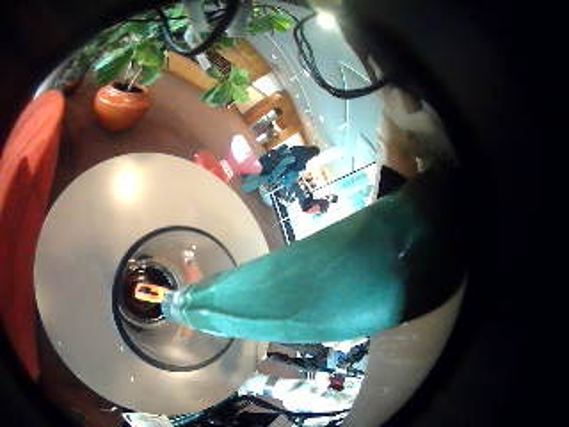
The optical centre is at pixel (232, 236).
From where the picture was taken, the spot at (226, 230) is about 0.5 m away.
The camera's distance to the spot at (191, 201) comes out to 0.4 m.
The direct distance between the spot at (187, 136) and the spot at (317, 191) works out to 4.2 m.
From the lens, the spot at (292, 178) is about 2.3 m away.
